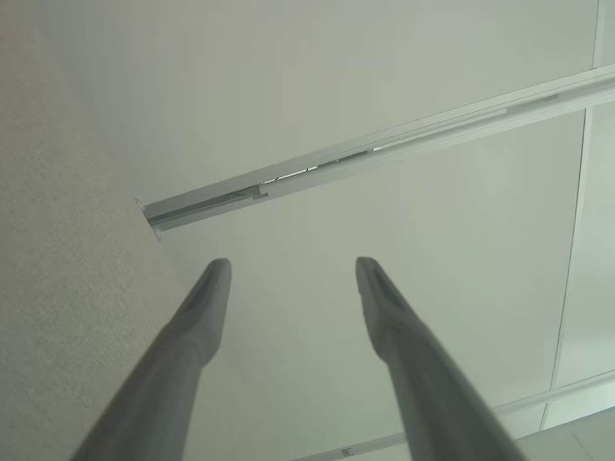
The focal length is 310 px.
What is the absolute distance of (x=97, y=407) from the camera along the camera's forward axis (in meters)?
0.208

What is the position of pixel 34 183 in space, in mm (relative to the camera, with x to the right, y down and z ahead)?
(-200, -35, 221)

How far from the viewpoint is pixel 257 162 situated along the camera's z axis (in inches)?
25.91

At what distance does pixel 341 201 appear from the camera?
73.0 cm

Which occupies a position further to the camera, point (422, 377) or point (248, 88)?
point (248, 88)

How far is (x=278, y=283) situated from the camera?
0.798 meters

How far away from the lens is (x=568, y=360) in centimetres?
102.2

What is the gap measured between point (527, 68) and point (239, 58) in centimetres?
56.9

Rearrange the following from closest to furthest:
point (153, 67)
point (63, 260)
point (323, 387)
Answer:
point (63, 260)
point (153, 67)
point (323, 387)

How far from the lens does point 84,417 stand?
0.196 metres

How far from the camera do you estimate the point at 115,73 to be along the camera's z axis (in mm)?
555

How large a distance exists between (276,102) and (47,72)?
1.277ft

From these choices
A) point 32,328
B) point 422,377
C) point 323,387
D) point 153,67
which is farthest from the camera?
point 323,387

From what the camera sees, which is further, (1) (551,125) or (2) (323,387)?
(2) (323,387)

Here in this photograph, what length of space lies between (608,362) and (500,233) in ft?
2.513

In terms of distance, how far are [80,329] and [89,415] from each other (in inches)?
2.34

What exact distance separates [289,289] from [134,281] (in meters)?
0.527

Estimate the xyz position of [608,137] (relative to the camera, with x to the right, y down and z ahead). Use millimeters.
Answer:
(685, -211, 713)

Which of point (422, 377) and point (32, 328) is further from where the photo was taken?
point (32, 328)

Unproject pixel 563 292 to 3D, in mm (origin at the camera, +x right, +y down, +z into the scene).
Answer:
(754, 184, 918)

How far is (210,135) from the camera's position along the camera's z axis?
0.622 m

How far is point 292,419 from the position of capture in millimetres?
1017

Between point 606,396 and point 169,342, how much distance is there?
1697 millimetres
